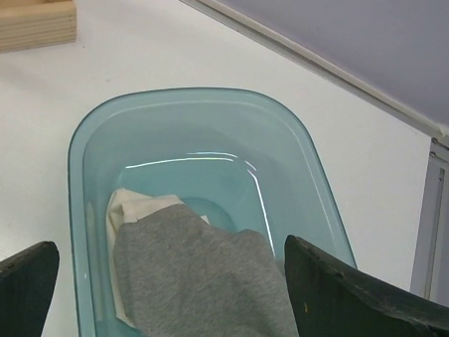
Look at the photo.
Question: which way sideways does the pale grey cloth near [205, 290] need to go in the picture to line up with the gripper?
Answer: left

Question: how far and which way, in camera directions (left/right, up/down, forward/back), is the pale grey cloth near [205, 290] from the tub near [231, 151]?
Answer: 0.037 metres to the left, 0.137 metres down, 0.104 metres back

